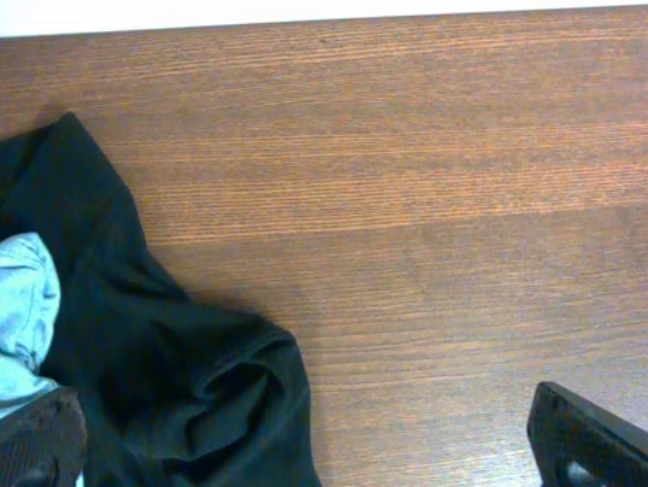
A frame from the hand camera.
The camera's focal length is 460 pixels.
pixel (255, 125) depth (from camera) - 31.1 centimeters
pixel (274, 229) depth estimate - 30.5 centimeters
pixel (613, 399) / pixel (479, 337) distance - 10.2 centimeters
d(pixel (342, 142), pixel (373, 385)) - 16.3 centimeters
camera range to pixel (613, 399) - 31.6 centimeters
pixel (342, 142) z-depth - 31.6 centimeters
